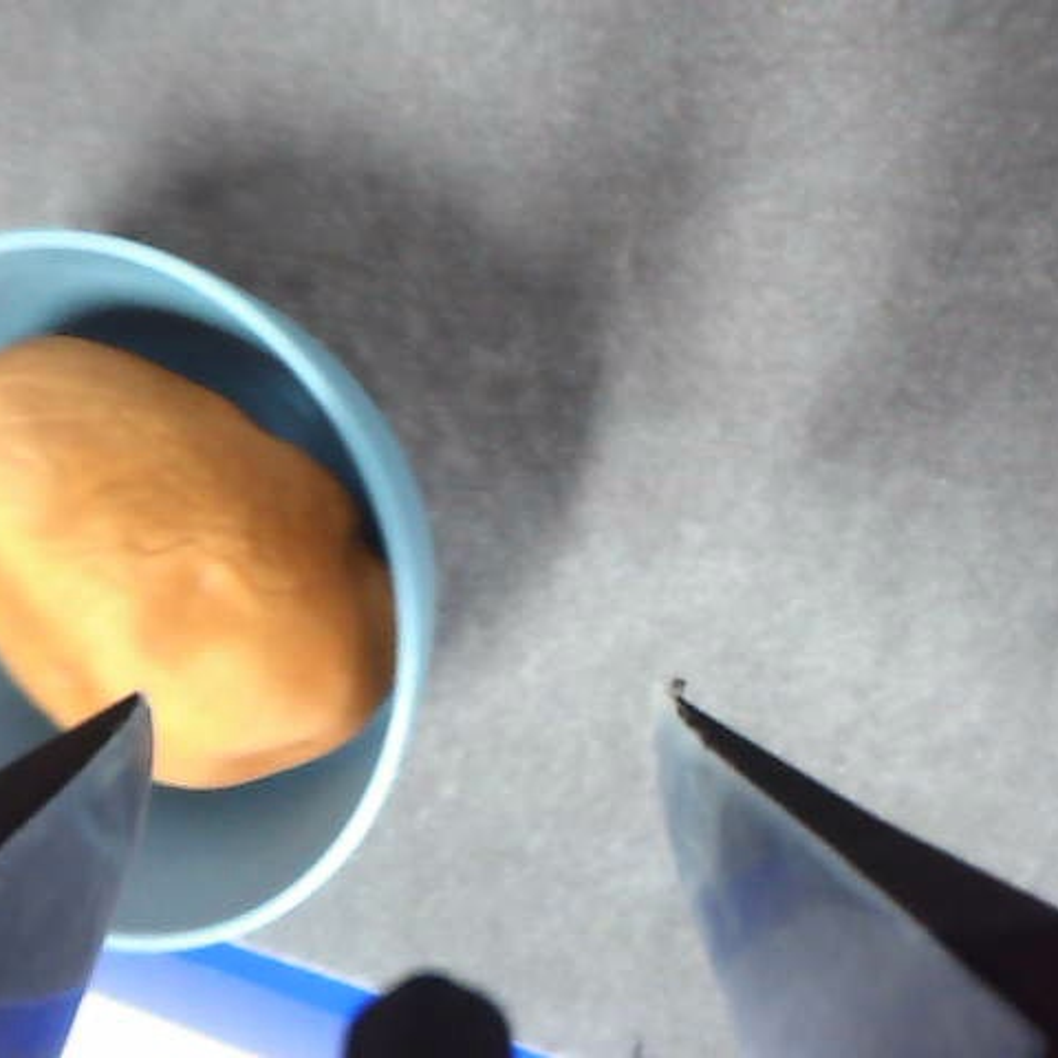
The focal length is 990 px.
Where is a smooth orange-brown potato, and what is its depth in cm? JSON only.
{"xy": [137, 541], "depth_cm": 15.8}
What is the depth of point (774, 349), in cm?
17.3
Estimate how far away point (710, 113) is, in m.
0.17
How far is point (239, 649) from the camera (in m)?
0.16
